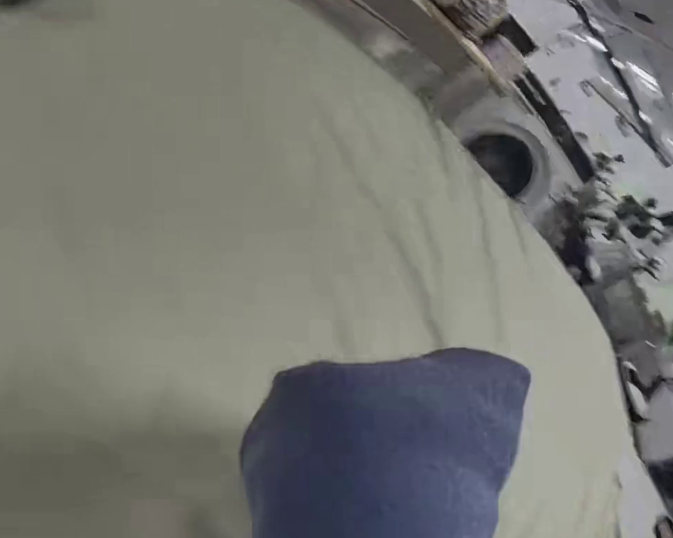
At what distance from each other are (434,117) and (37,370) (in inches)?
36.79

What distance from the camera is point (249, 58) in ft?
1.477

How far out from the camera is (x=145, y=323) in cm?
22.5

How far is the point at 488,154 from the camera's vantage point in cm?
154.6

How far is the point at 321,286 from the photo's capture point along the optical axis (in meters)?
0.349

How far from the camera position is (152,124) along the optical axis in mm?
299

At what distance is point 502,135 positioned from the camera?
4.818 feet

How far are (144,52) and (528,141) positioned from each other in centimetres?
147.3

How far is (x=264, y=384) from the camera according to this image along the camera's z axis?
0.262m

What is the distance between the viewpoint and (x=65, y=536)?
0.446 feet

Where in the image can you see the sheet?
[12, 228]

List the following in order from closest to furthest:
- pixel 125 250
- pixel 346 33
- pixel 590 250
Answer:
pixel 125 250, pixel 346 33, pixel 590 250

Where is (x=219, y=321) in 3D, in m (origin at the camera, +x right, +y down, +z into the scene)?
(-0.080, 0.033, 0.263)

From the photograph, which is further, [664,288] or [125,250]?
[664,288]

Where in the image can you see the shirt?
[374,518]

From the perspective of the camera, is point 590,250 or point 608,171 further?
point 608,171

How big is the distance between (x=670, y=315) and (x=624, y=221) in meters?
1.461

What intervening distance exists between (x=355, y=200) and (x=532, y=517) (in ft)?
1.611

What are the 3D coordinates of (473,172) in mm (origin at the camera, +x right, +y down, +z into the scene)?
(317, -239, 905)
